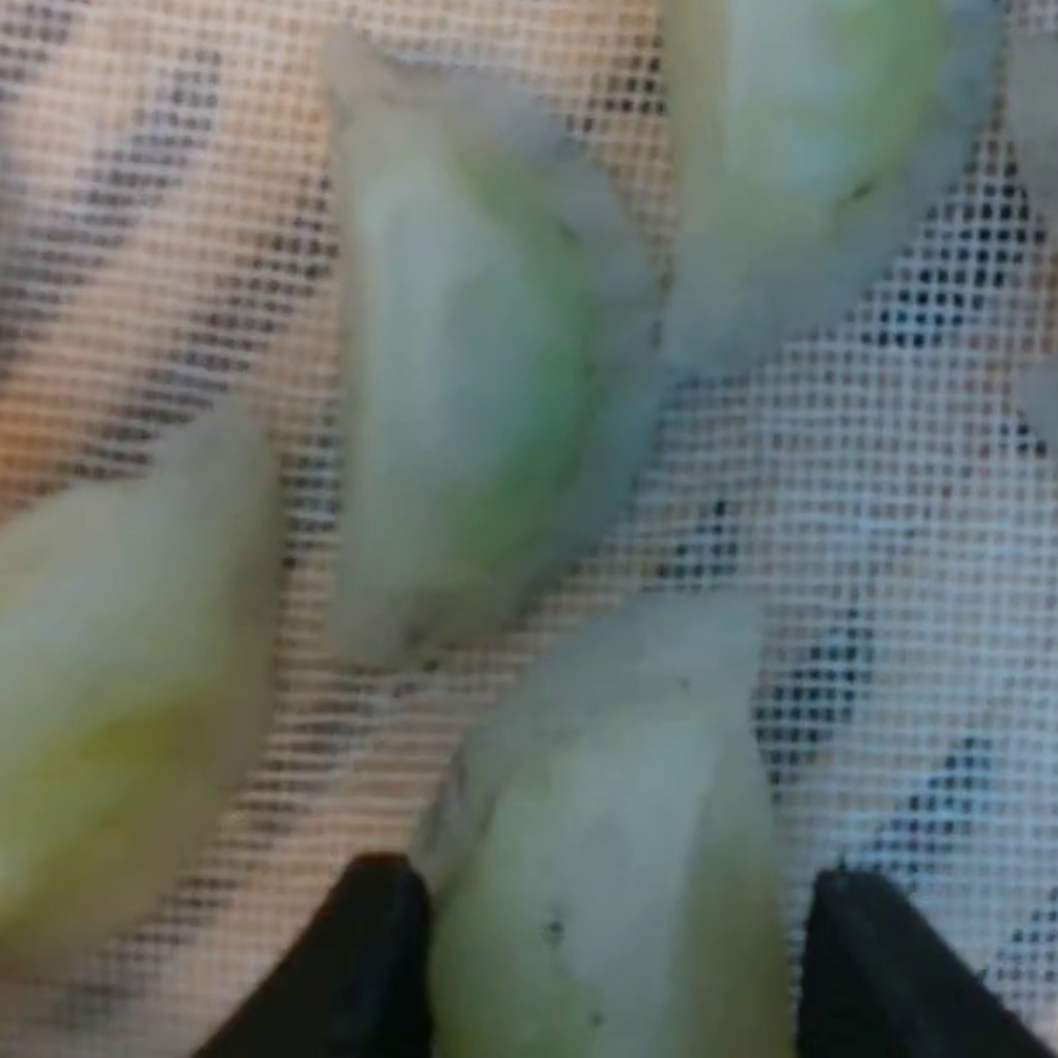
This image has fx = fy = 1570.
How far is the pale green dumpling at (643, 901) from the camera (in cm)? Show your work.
True size ≈ 2.4 cm
Endpoints: (431, 919), (782, 890)
Size in pixels = sqrt((782 - 431)^2 + (919 - 890)^2) = 352 px
Depth = focal length * true size / size in pixels = 1570 * 2.4 / 352 = 10.7 cm
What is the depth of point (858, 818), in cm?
12.1
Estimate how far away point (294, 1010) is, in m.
0.092
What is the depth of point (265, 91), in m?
0.120
